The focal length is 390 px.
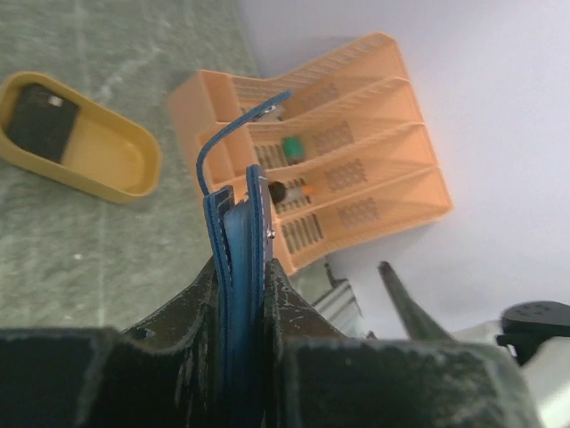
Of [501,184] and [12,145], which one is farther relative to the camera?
[501,184]

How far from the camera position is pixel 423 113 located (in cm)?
70.6

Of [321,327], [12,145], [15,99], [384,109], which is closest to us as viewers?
[321,327]

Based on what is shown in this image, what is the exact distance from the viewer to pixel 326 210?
82.8cm

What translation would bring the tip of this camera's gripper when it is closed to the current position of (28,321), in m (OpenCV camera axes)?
(-0.248, 0.091, 0.228)

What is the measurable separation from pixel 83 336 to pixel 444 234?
76.5cm

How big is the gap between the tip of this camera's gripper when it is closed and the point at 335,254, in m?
0.747

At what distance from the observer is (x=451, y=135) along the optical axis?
0.688 metres

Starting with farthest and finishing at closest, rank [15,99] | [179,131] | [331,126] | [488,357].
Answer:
1. [331,126]
2. [179,131]
3. [15,99]
4. [488,357]

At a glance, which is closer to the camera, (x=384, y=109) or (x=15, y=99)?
(x=15, y=99)

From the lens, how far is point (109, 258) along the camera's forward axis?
46.1cm

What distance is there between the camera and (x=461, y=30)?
64.6cm

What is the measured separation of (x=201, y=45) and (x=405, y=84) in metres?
0.379

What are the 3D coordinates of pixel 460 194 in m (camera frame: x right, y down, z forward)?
(0.313, -0.034, 0.700)

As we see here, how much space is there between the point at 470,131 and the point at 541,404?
475 mm

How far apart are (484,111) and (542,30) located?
0.132 m

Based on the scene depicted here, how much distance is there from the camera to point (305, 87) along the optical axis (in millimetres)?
773

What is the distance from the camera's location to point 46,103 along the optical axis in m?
0.421

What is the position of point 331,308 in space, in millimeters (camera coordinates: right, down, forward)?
(96, 196, 799)

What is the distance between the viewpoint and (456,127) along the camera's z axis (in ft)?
2.232

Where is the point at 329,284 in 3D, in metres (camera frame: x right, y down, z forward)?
(0.093, 0.151, 0.826)

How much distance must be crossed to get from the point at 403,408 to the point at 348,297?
0.856m

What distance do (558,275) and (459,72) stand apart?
37.3cm

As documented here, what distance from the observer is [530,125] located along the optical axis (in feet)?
2.040

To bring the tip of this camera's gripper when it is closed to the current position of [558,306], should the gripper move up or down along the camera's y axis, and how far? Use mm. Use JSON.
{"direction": "down", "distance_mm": 81}

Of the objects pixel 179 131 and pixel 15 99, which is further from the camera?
pixel 179 131

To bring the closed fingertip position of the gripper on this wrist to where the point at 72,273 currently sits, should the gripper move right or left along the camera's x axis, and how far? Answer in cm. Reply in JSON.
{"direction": "left", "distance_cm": 22.8}
